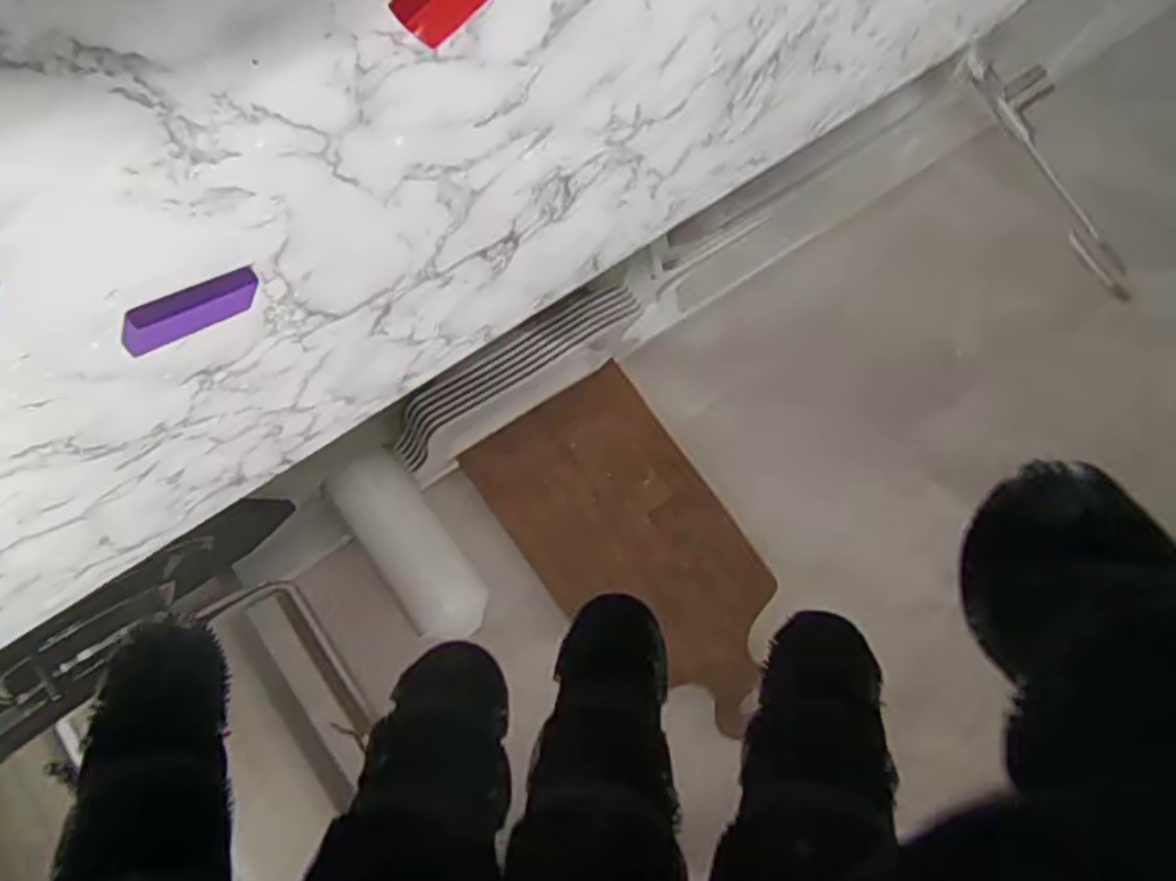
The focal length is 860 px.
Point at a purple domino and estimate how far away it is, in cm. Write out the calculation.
Location: (188, 307)
Opposite edges: (122, 338), (258, 280)
Size in the image = √((258 - 122)² + (338 - 280)²) = 148 px
Real size ≈ 4.5 cm
Distance from the camera = focal length · real size / size in the image = 860 · 4.5 / 148 = 26.1 cm
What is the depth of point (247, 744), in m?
0.610
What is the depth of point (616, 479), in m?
0.717
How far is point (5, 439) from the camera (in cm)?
28.6
